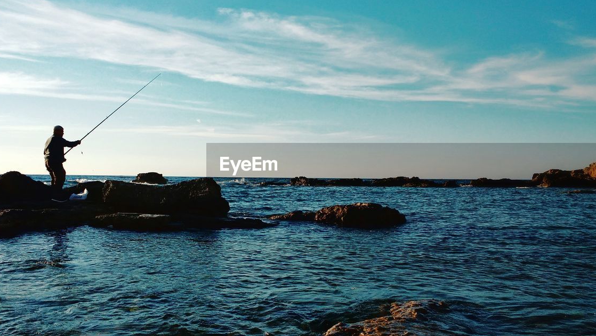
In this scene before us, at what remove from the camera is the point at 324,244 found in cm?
1334

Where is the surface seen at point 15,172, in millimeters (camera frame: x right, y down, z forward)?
(-12246, 200, 18175)

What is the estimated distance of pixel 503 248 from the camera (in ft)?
41.9

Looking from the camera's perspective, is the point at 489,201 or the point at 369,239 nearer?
the point at 369,239

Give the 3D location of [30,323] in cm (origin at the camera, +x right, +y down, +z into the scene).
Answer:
(-361, 210, 566)

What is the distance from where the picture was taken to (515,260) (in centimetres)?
1088

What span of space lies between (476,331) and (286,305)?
2.88 metres

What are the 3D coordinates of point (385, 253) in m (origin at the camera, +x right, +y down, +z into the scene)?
(2.49, 2.43, 11.60)

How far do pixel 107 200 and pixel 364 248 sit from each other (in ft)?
37.8

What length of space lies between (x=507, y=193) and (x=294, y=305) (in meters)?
52.0

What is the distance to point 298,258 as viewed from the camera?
426 inches

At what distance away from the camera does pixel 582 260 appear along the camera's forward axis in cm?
1089

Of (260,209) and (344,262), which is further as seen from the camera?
(260,209)

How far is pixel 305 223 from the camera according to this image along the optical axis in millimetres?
18960

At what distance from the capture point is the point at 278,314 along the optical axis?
6.30 metres

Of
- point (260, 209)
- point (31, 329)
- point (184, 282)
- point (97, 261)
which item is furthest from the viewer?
point (260, 209)

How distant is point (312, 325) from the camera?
5.86m

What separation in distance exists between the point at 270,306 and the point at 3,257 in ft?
23.0

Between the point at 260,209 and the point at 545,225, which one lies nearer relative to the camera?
the point at 545,225

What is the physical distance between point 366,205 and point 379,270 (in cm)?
977

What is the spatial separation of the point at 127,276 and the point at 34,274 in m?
1.77

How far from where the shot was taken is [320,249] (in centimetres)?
1222

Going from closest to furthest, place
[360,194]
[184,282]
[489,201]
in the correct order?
[184,282]
[489,201]
[360,194]
